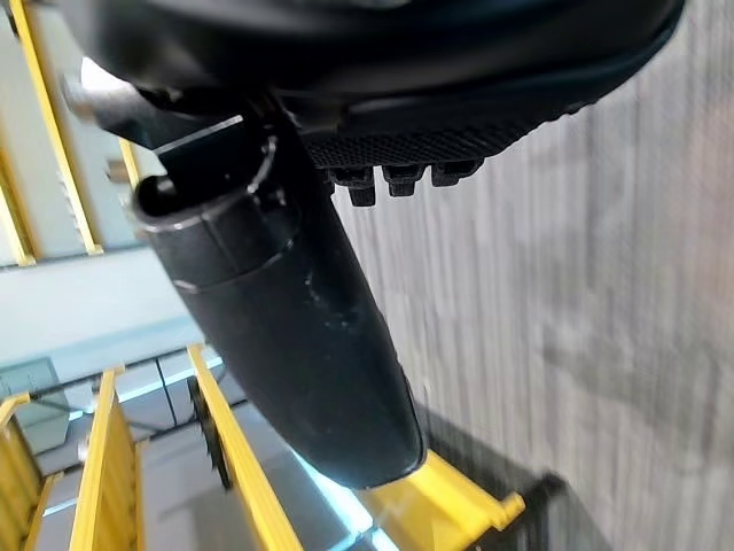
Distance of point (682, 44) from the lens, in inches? Around 17 inches.
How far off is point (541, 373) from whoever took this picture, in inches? Approximately 29 inches.
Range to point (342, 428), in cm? The camera is 7 centimetres from point (342, 428).
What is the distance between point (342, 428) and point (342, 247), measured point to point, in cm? 4 centimetres
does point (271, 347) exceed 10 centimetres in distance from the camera No
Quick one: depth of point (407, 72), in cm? Roughly 5 centimetres from the viewpoint.
